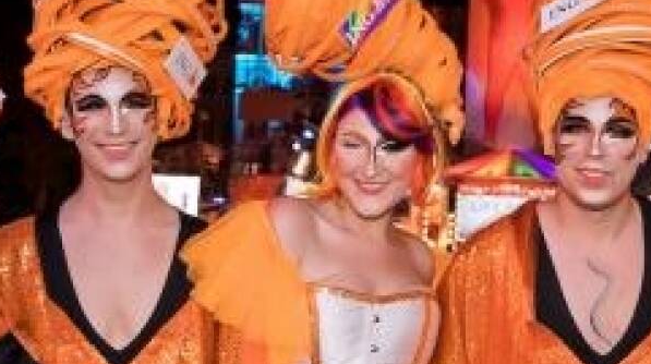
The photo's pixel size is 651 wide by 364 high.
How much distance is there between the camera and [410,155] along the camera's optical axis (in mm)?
3731

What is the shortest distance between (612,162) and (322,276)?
0.85 metres

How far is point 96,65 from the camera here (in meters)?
3.74

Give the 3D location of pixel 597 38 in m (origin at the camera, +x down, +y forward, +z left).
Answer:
(-0.38, 3.93, -0.72)

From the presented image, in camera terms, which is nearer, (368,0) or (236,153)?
(368,0)

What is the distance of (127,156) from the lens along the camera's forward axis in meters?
3.78

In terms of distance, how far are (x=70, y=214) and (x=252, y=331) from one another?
2.07 ft

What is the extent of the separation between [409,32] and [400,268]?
1.97ft

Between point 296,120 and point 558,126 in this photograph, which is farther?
point 296,120

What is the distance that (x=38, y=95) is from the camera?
385 cm

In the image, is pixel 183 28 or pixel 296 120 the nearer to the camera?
pixel 183 28

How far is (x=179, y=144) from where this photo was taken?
139 feet

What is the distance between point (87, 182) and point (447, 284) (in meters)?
1.00

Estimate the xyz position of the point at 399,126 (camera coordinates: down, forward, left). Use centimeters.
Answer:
(-14, 366, -18)

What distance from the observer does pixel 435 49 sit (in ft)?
12.6

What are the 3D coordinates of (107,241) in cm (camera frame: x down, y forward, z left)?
(15, 382, 55)

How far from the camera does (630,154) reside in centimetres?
394

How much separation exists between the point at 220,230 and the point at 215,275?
0.11m

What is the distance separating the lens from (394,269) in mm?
3733

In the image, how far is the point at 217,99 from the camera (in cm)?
5389

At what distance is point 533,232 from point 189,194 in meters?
21.0
